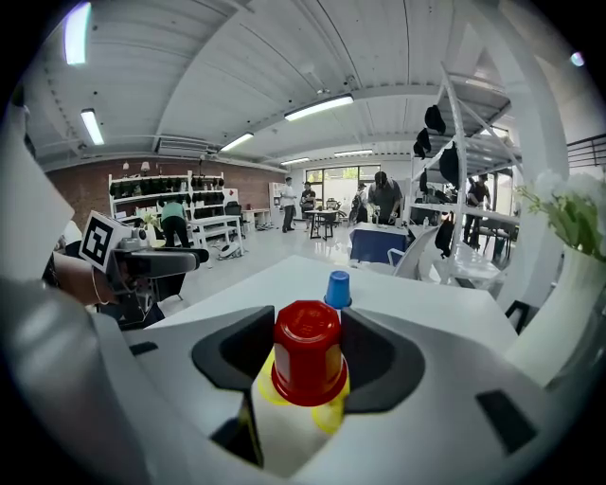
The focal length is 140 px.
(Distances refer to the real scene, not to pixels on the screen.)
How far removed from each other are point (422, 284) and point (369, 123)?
150.80 inches

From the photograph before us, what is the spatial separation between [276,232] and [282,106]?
3506 millimetres

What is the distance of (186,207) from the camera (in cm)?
308.4

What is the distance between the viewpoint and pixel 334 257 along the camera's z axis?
269.7 centimetres

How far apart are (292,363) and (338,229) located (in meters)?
4.97

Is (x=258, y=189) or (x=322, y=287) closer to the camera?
(x=322, y=287)

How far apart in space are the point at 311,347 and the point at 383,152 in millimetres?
5923

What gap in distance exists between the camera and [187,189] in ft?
9.97

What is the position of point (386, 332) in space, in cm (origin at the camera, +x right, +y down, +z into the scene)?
(4.0, 4.8, 5.9)

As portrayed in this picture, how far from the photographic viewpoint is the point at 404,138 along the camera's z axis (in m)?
2.87

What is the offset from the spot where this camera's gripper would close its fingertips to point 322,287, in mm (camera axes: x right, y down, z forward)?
(49, 95, 306)

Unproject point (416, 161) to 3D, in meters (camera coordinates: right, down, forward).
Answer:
(3.014, -2.143, 3.151)

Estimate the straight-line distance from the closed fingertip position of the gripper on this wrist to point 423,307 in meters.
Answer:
0.38

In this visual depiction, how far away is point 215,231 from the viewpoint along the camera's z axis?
2381 millimetres

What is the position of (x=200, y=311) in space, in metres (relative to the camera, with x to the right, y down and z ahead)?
(-0.275, 0.187, 0.290)

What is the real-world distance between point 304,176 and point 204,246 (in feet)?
14.58

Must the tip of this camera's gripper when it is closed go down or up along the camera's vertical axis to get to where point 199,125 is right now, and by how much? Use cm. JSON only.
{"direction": "up", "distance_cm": 257.4}

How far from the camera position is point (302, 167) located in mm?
5307

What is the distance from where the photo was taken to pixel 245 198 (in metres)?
5.04

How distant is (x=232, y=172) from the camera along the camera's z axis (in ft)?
14.55

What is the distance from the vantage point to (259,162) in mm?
5188

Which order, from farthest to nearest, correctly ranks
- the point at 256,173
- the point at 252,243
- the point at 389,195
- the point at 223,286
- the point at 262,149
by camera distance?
the point at 256,173, the point at 262,149, the point at 252,243, the point at 389,195, the point at 223,286

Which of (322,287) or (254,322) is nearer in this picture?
(254,322)

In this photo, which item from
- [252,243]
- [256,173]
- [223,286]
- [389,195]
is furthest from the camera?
[256,173]

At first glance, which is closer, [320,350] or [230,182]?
[320,350]

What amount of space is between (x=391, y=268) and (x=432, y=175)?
130.5 cm

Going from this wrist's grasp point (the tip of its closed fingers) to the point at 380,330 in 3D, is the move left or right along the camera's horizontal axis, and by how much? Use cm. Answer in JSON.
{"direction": "right", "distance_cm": 4.4}
